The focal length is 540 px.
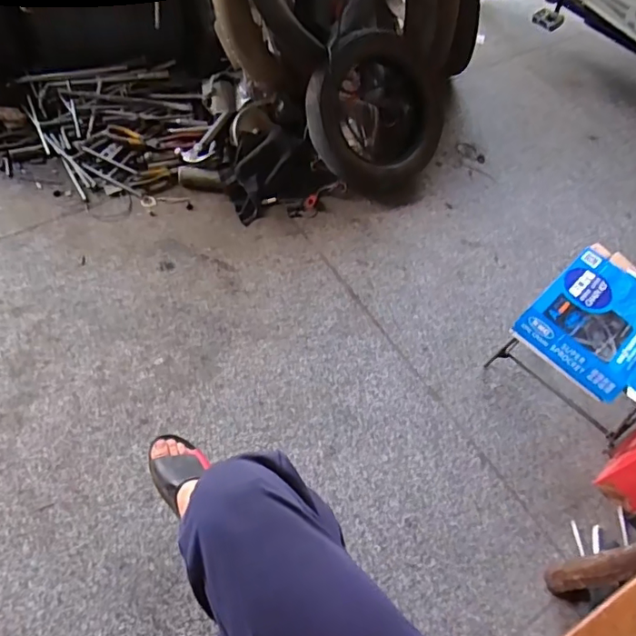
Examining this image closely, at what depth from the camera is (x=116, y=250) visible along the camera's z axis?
4.191 feet

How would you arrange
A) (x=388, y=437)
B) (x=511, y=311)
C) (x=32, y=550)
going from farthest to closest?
1. (x=511, y=311)
2. (x=388, y=437)
3. (x=32, y=550)

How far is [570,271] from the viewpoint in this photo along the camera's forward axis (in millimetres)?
1085

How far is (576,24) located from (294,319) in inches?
67.51

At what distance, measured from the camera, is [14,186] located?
4.496 ft

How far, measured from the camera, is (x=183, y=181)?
140.6 centimetres

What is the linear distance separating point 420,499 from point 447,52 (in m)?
1.24

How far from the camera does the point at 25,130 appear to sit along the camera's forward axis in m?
1.44

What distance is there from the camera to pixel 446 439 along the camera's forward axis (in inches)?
42.33

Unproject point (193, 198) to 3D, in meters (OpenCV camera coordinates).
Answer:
(-0.320, -0.309, 1.388)

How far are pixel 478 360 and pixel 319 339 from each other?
36.0 centimetres

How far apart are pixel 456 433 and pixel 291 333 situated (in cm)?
40.6

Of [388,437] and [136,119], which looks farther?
[136,119]

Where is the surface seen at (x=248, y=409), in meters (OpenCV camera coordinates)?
(-0.138, 0.181, 1.067)

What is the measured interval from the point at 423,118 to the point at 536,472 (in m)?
0.96

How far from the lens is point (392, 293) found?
1.28 m

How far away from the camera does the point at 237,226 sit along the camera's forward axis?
134.9 cm

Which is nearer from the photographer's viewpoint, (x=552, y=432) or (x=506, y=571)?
(x=506, y=571)

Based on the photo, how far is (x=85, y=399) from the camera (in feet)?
3.44

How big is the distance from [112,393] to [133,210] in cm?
51.6

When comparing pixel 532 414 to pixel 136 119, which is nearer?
pixel 532 414

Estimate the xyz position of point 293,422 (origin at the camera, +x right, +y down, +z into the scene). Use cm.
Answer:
(-4.8, 20.6, 106.3)

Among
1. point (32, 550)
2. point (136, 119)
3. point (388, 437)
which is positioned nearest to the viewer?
point (32, 550)
